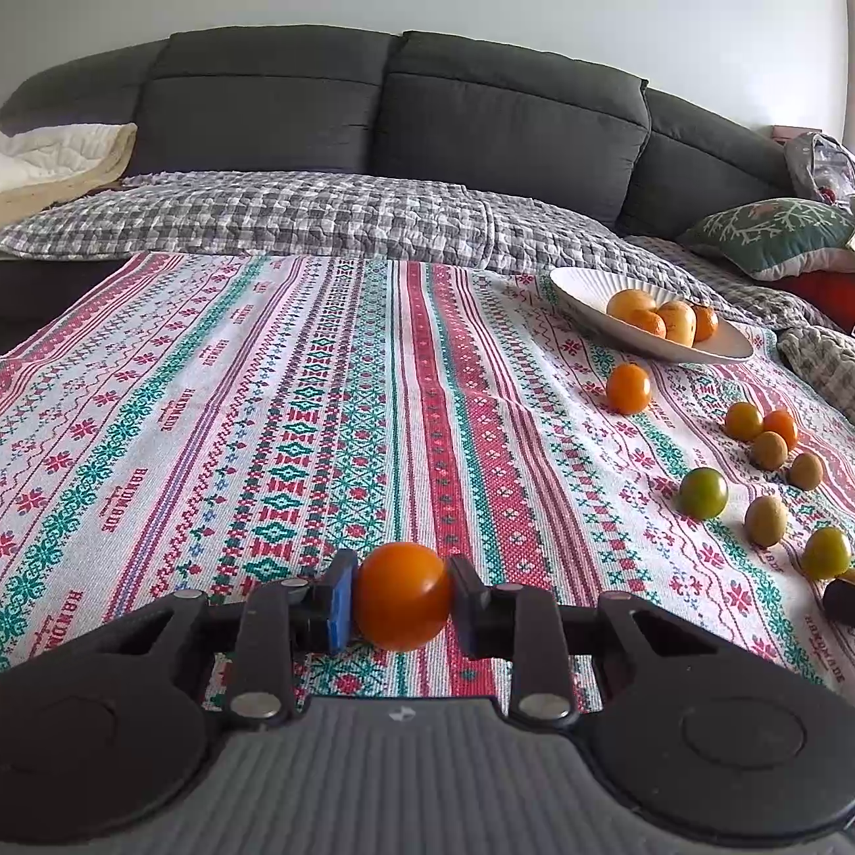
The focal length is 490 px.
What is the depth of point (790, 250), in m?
0.546
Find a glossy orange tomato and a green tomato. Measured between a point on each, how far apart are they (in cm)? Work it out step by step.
Glossy orange tomato: pixel (402, 586), depth ≈ 12.9 cm
Green tomato: pixel (702, 491), depth ≈ 21.7 cm
Difference in the image plane ≈ 15.5 cm
Depth difference = 21.7 - 12.9 = 8.8 cm
Total distance = √(difference in the image plane² + depth difference²) = √(15.5² + 8.8²) = 17.8 cm
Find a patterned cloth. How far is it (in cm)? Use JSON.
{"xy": [212, 425], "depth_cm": 23.6}
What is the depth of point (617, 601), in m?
0.091
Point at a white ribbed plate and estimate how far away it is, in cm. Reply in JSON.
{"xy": [585, 286], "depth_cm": 46.9}
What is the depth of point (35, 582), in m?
0.142
